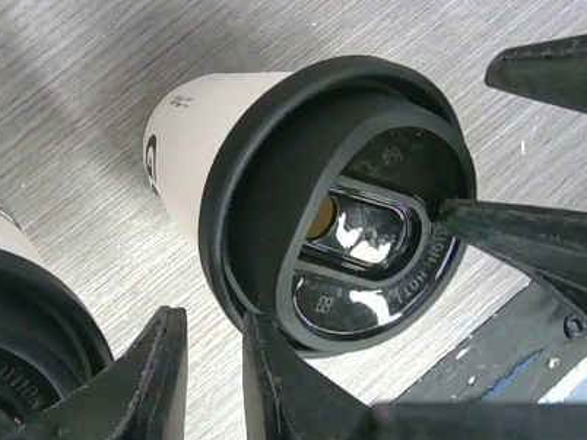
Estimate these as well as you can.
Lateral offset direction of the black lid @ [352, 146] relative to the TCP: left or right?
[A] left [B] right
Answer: [B] right
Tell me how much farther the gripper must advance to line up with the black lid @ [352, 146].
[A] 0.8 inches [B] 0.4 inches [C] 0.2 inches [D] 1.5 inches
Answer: [A] 0.8 inches
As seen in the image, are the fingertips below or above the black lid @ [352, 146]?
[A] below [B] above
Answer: [A] below
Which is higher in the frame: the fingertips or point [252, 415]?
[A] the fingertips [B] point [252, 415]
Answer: [A] the fingertips
